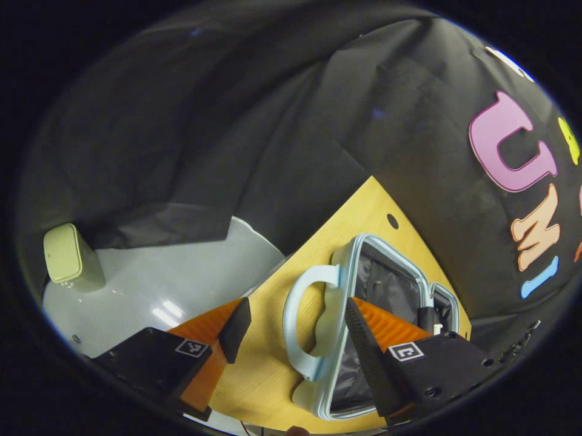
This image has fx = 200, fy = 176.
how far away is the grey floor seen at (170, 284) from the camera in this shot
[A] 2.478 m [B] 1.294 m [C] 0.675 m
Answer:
[C]
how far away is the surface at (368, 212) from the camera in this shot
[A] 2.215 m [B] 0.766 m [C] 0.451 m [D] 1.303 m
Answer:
[C]
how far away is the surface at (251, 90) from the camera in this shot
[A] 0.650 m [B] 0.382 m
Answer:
[B]
